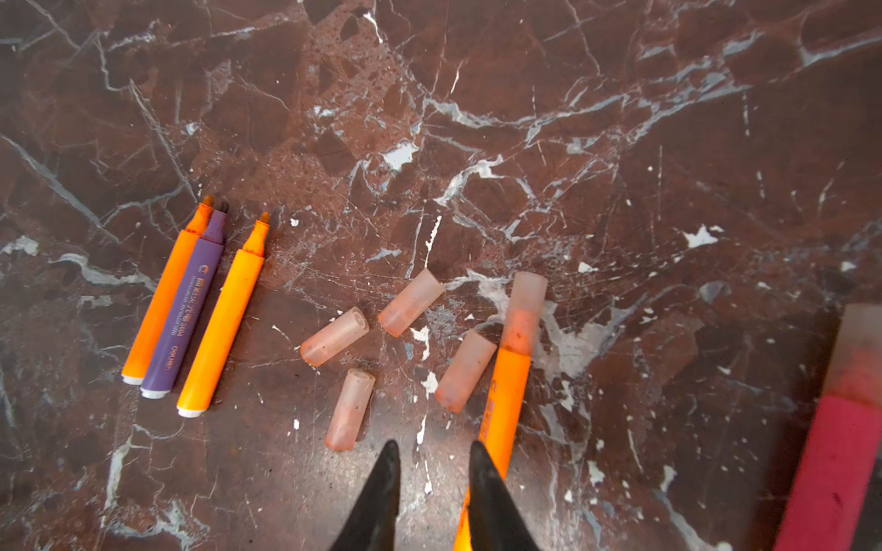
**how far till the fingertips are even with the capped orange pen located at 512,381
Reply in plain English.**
Projected onto the approach axis, the distance from the fingertips to the capped orange pen located at 512,381 comes to 4.4 cm.

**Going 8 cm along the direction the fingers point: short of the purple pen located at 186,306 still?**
Yes.

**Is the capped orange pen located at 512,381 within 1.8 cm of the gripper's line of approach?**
No.

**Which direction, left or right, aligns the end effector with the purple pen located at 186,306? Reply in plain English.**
The purple pen located at 186,306 lies to the gripper's left.

